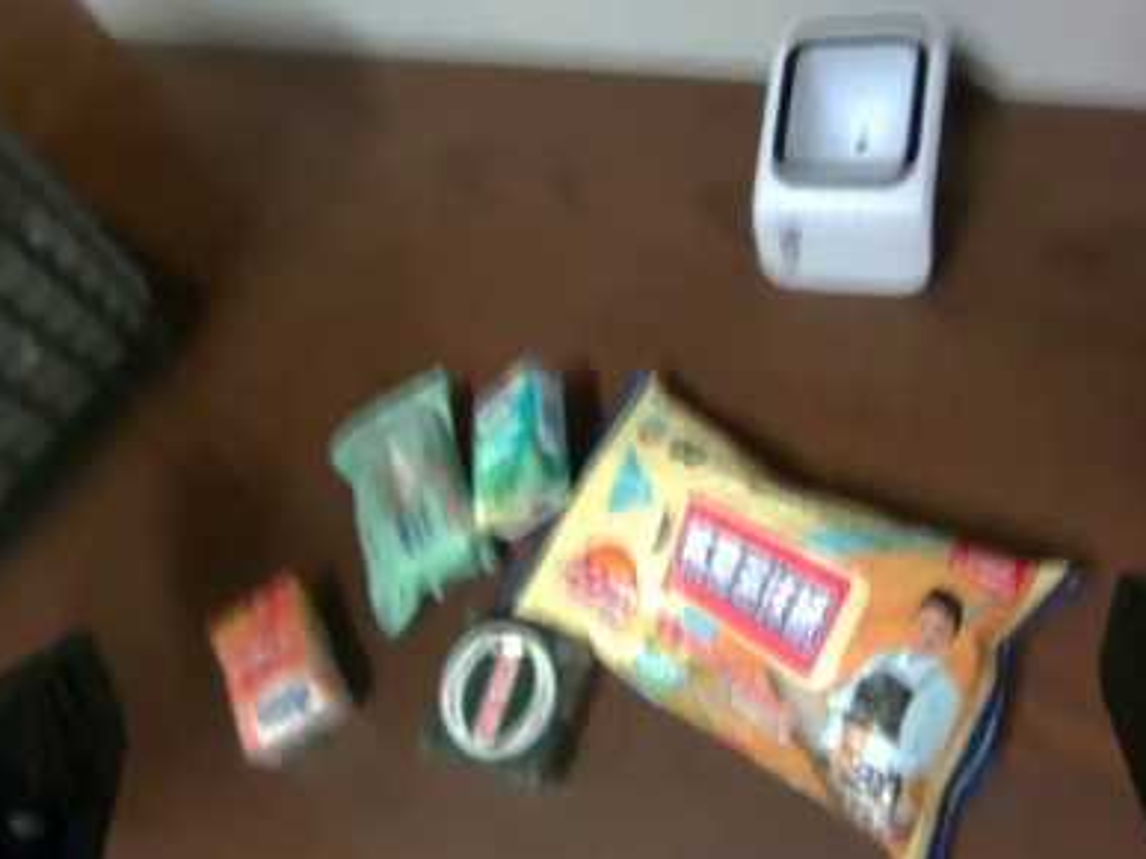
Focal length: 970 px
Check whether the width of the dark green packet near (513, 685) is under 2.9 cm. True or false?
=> False.
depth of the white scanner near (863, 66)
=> About 48.5 cm.
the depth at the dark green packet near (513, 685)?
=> About 43.5 cm.
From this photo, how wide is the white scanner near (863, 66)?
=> About 8.7 cm.
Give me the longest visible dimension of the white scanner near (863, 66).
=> About 14.4 cm.
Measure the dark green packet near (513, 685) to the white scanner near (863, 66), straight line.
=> About 34.5 cm.
